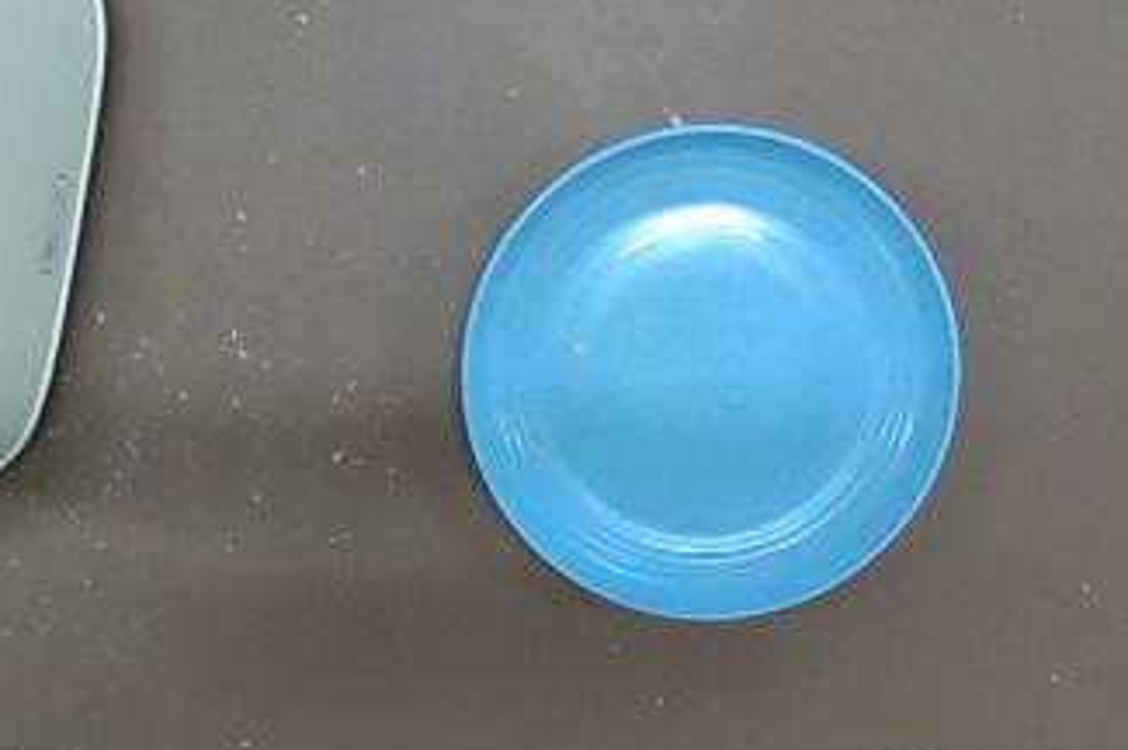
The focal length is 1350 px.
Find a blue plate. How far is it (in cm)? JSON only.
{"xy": [709, 369], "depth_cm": 55.0}
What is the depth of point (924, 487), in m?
0.538
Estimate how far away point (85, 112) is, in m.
0.515
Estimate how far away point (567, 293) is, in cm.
54.4
